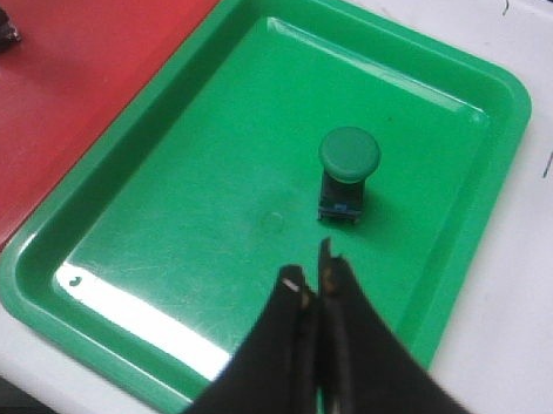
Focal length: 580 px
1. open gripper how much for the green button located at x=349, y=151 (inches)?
1.4 inches
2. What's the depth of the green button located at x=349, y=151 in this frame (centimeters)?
35.4 centimeters
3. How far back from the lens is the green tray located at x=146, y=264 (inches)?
15.1 inches
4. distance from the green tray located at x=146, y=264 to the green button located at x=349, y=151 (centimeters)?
15.5 centimeters
